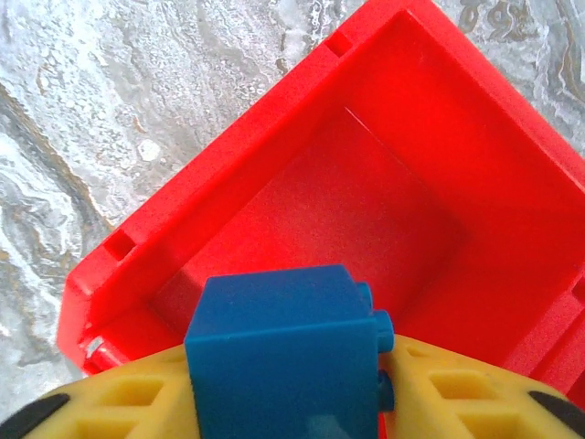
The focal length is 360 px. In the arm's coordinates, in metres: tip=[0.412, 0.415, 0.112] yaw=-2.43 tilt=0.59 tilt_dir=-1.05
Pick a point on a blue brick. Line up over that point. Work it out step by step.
Blue brick: at (283, 352)
Spot straight below the gripper: (297, 355)
Gap right in the image ≈ -0.005 m
Gap up in the image ≈ 0.006 m
Image right, in the arm's axes = (cos(yaw), sin(yaw)) = (cos(-2.43), sin(-2.43)) = (-0.757, -0.653)
Image up, in the arm's axes = (-sin(yaw), cos(yaw)) = (0.653, -0.757)
Move = gap right × image right + gap up × image up = -0.005 × (-0.757, -0.653) + 0.006 × (0.653, -0.757) = (0.008, -0.001) m
New position = tip + move = (0.412, 0.415) + (0.008, -0.001) = (0.420, 0.414) m
Distance to move = √(0.008² + (-0.001)²) = 0.008 m
Lined up to begin with (within 0.02 m)? 0.008 < 0.02, so yes
